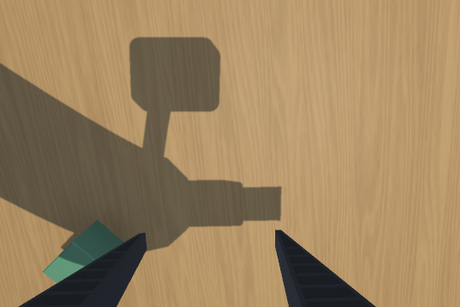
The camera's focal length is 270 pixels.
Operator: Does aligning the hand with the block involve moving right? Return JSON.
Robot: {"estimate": false}
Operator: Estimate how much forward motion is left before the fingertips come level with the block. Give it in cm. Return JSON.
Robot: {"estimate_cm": 1.8}
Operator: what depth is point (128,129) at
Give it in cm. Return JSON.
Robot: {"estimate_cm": 19.9}
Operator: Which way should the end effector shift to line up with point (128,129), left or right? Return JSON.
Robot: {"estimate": "left"}
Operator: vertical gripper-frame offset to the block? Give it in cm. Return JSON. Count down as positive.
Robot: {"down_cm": 1.8}
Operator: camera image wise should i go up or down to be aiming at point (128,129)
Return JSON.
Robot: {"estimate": "up"}
